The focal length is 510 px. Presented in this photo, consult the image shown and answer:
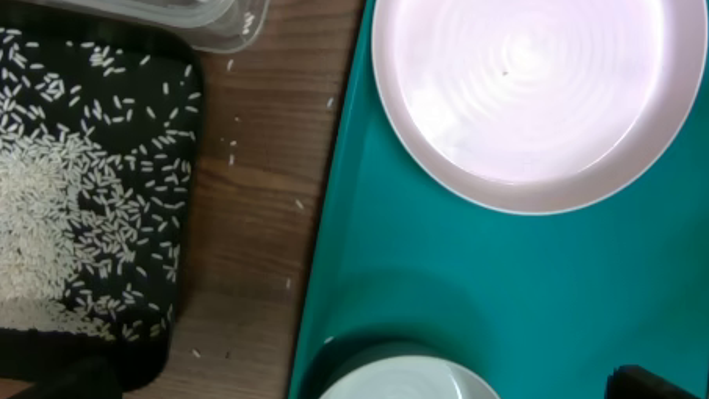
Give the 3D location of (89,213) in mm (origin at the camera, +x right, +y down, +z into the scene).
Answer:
(-149, 8, 288)

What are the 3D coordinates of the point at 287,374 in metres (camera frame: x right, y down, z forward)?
(-0.041, 0.108, 0.312)

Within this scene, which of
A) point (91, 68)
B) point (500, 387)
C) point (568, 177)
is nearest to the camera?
point (91, 68)

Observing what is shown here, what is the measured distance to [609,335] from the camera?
321mm

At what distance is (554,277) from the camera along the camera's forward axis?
0.312 metres

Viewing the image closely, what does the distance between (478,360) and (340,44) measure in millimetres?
209

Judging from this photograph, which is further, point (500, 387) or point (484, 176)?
point (500, 387)

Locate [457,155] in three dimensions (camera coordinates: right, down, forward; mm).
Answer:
(60, -25, 294)

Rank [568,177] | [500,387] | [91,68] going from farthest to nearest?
[500,387], [568,177], [91,68]

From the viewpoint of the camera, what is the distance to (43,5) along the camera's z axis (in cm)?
27.0

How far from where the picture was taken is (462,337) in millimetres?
314

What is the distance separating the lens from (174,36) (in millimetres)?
272

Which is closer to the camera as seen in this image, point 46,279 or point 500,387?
point 46,279

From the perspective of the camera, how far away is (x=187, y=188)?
0.290 metres

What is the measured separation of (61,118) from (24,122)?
0.020m

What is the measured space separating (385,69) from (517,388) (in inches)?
8.50

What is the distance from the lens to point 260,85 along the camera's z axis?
288 millimetres

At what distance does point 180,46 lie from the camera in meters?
0.274

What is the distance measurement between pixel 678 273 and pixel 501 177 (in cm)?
13.5

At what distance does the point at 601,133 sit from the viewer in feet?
0.978

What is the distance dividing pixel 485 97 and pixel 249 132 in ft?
0.448

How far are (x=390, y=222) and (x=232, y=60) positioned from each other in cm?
12.9

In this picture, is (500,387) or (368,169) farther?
(500,387)
